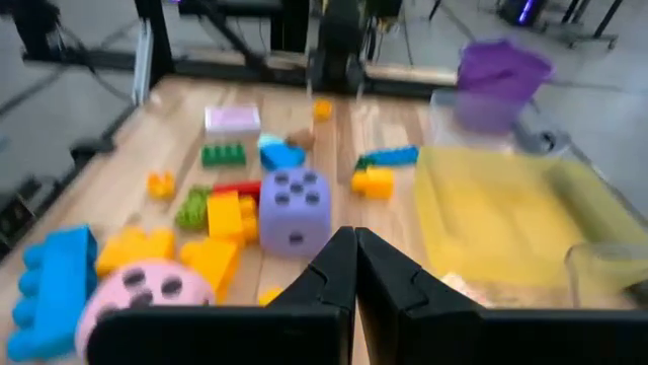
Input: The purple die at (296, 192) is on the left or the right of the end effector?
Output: Left.
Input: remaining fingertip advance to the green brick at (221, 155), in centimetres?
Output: Approximately 37.2 cm.
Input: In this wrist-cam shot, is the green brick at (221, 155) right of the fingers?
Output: Nope.
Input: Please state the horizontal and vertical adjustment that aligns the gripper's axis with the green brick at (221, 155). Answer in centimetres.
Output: 16.4 cm to the left, 7.7 cm down.
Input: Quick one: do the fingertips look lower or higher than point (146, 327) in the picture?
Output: Higher.
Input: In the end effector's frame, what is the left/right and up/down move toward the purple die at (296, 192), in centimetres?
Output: 4.3 cm to the left, 8.5 cm down.
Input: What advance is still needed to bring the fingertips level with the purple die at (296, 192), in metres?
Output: Approximately 0.250 m.
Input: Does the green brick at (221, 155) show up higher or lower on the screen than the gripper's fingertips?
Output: Higher.
